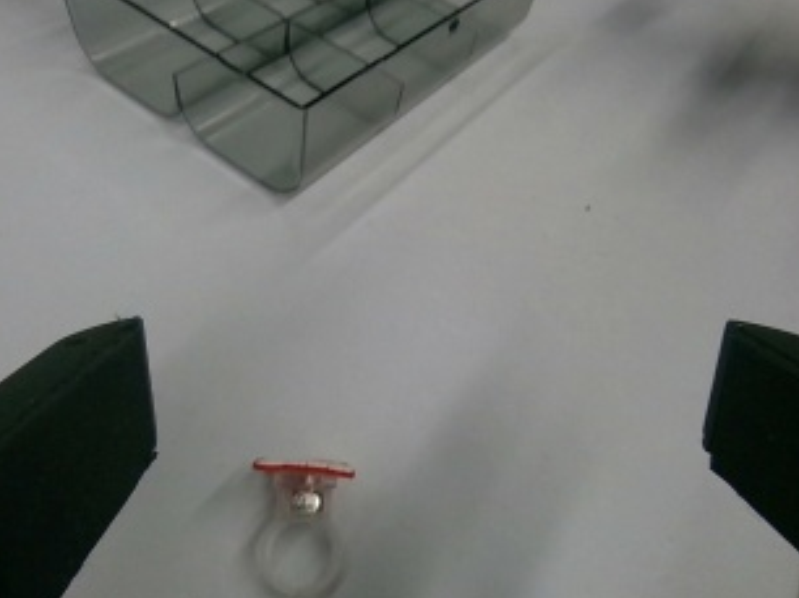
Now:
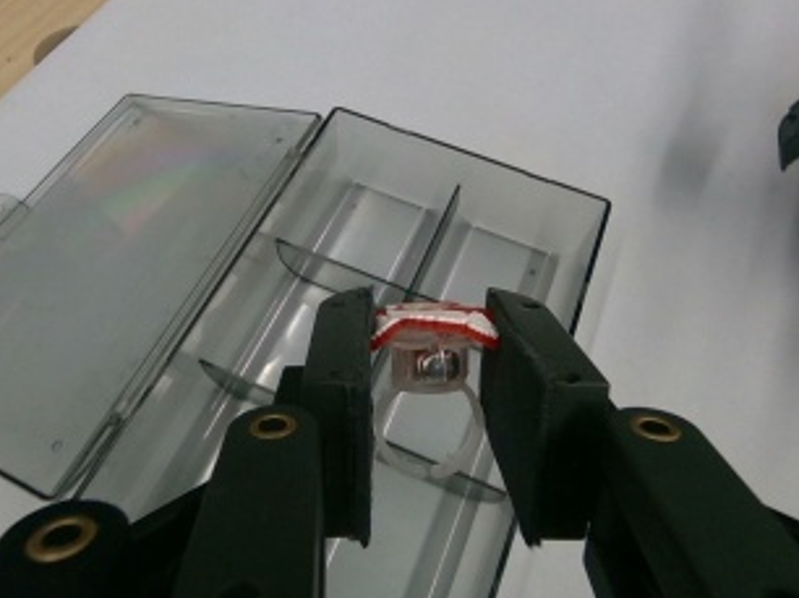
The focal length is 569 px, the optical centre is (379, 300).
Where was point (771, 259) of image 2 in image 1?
[691, 86]
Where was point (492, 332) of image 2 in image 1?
on the gripper
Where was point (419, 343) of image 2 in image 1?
moved
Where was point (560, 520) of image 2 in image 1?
on the gripper
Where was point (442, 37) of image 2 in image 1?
out of view
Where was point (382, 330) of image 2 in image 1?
on the gripper
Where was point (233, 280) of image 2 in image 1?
out of view
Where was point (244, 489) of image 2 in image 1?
on the gripper
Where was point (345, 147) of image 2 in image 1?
out of view
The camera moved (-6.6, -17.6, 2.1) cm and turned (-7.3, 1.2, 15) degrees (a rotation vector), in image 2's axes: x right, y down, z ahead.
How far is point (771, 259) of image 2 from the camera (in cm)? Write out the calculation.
Same point in image 1: (691, 86)
Lens distortion: small
With the camera's turn undone = (691, 86) rotated by (7.3, -1.2, -15) degrees = (617, -76)
Disparity in y = -76 − 259 = -335 px
Pixels from centre = -76 − 300 = -376 px
Depth = (focal length × move down − pixels from centre × move ahead) / disparity = (569 × (-17.6) − (-376) × 2.1) / (-335) = (-10014.4 − (-789.6)) / (-335) = -9224.8 / (-335) = 27.5 cm
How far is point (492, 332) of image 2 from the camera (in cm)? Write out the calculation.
Same point in image 1: it moves with the camera, so can't triangulate
Estimated depth ≈ 9.4 cm
